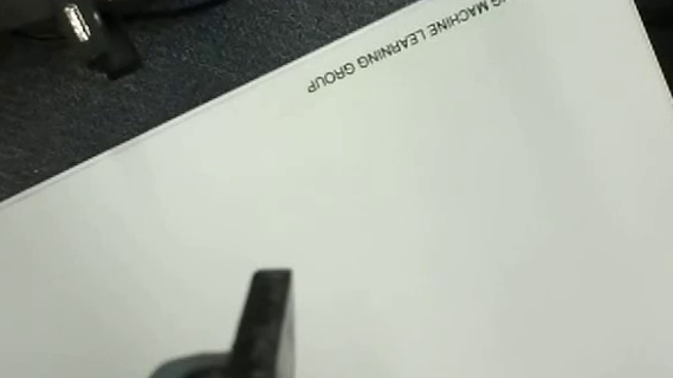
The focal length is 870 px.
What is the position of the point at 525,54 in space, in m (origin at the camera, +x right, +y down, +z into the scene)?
(0.110, -0.078, 0.501)

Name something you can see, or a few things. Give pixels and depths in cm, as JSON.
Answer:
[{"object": "white bench", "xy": [424, 209], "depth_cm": 50.6}]

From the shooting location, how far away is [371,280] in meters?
0.509

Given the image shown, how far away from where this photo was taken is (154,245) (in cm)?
49.3

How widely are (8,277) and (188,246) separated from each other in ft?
0.327

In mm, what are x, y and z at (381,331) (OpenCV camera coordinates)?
(27, 84, 513)

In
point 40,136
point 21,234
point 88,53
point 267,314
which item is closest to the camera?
point 267,314

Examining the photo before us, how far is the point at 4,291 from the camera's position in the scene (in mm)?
488

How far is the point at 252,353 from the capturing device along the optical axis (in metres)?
0.127

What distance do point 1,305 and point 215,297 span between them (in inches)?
4.64

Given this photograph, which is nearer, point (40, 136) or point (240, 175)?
point (240, 175)

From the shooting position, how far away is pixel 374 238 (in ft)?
1.659

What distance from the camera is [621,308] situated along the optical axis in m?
0.526

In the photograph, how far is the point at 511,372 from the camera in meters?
0.525

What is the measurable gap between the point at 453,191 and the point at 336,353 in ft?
0.387

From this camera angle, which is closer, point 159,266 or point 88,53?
point 88,53

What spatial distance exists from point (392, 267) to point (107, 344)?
169 millimetres

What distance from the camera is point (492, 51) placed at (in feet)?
1.636
